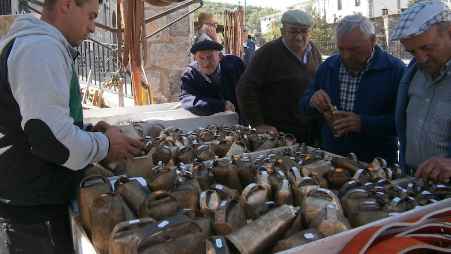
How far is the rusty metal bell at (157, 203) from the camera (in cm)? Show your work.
Endpoints: (139, 208), (180, 208)
True size ≈ 14.4 cm
Size in pixels = 180 − 139 = 41 px
Focal length ≈ 370 px
Distance = focal length × true size / size in pixels = 370 × 14.4 / 41 = 130.0 cm
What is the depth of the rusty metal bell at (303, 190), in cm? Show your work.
Endpoints: (294, 204), (318, 183)
True size ≈ 12.8 cm
Size in pixels = √((318 − 294)² + (204 − 183)²) = 32 px
Distance = focal length × true size / size in pixels = 370 × 12.8 / 32 = 148.0 cm
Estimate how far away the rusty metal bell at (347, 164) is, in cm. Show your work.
Endpoints: (334, 155), (362, 168)
True size ≈ 15.0 cm
Size in pixels = √((362 − 334)² + (168 − 155)²) = 31 px
Distance = focal length × true size / size in pixels = 370 × 15.0 / 31 = 179.0 cm
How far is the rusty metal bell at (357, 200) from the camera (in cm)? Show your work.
Endpoints: (342, 208), (370, 193)
True size ≈ 11.4 cm
Size in pixels = √((370 − 342)² + (208 − 193)²) = 32 px
Distance = focal length × true size / size in pixels = 370 × 11.4 / 32 = 131.8 cm
